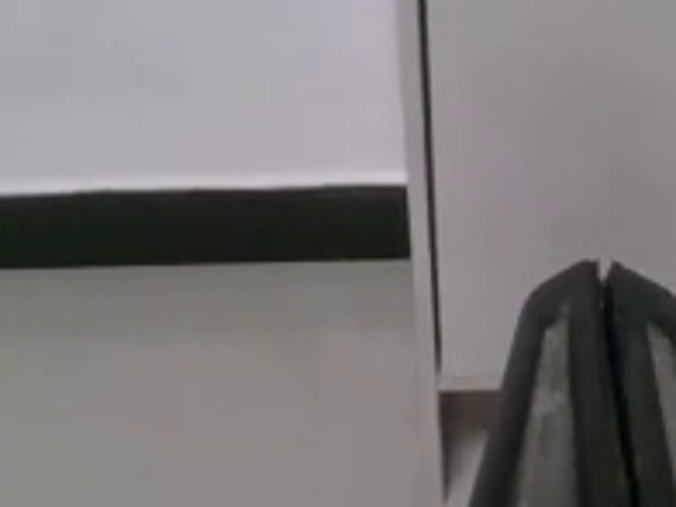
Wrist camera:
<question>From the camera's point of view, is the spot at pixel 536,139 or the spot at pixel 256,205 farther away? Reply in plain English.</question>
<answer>Seen from the camera, of the spot at pixel 256,205 and the spot at pixel 536,139 the further one is the spot at pixel 256,205.</answer>
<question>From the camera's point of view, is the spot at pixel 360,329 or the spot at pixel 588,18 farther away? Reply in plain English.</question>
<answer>Seen from the camera, of the spot at pixel 588,18 and the spot at pixel 360,329 the further one is the spot at pixel 360,329.</answer>
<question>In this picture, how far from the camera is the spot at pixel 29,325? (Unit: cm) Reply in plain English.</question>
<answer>Measured from the camera, the spot at pixel 29,325 is 82.1 centimeters away.</answer>
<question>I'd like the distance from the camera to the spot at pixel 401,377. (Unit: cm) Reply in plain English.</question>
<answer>Looking through the camera, the spot at pixel 401,377 is about 75.5 centimeters away.</answer>
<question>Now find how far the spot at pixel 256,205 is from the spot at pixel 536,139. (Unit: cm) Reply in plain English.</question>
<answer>The segment joining the spot at pixel 536,139 and the spot at pixel 256,205 has a length of 36.0 centimeters.</answer>
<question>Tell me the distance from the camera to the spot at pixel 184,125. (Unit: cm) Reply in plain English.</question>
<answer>The distance from the camera to the spot at pixel 184,125 is 78.8 centimeters.</answer>
